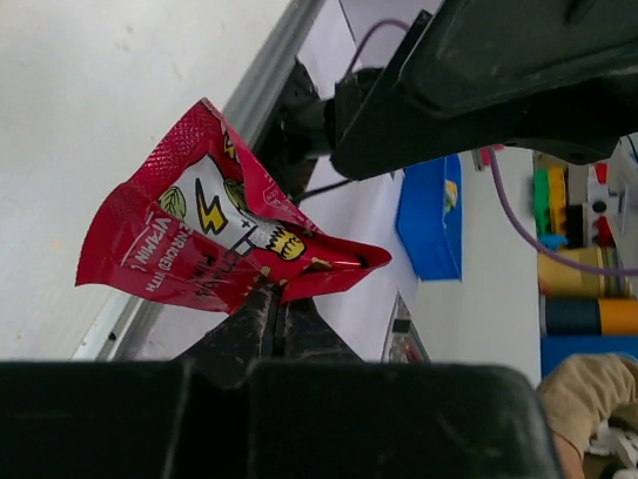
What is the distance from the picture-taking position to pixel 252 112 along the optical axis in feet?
1.55

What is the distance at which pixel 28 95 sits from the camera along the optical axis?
0.870ft

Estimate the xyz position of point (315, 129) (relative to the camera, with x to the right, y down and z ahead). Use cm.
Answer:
(-0.4, -11.6, 48.8)

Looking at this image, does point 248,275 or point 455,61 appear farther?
point 248,275

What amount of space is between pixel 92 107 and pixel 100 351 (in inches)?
6.51

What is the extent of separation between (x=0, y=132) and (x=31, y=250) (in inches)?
2.72

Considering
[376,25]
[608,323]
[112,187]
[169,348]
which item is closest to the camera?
[112,187]

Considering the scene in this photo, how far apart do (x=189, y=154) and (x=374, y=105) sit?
0.08 m

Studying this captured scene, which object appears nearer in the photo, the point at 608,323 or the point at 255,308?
the point at 255,308

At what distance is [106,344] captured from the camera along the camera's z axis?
12.15 inches

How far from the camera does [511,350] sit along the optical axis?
1626 mm

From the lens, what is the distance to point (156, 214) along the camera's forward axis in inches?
5.27

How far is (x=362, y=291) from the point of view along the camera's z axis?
2.360ft

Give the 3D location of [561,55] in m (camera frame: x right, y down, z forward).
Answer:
(0.047, -0.036, 0.090)

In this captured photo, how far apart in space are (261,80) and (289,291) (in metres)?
0.42

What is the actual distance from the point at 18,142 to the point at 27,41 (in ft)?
0.21

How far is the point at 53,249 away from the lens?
0.28 metres

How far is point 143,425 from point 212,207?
0.10 m

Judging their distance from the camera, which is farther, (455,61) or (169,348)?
(169,348)

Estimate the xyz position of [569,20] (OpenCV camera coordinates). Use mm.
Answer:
(49, -43, 90)

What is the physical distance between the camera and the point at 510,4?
89mm

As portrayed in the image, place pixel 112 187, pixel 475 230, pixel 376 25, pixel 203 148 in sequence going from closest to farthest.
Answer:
pixel 203 148, pixel 112 187, pixel 376 25, pixel 475 230

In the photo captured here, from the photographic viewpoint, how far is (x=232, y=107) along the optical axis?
0.45 meters
